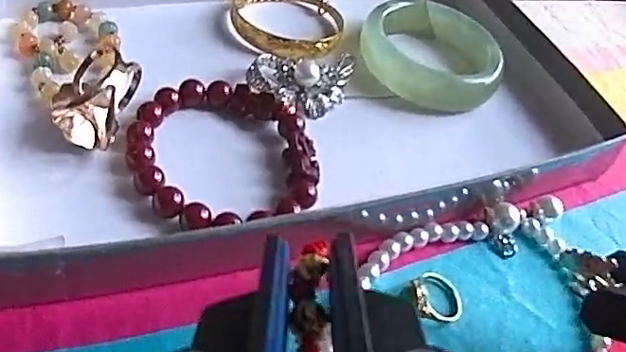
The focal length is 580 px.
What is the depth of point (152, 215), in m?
0.202
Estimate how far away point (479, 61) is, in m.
0.301
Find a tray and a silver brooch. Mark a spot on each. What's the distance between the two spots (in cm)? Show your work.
Tray: at (45, 220), depth ≈ 18.9 cm
Silver brooch: at (309, 87), depth ≈ 26.1 cm
Difference across the image ≈ 10.5 cm
Depth difference = 26.1 − 18.9 = 7.2 cm
Total distance = √(difference across the image² + depth difference²) = √(10.5² + 7.2²) = 12.7 cm
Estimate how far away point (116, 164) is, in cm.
21.4
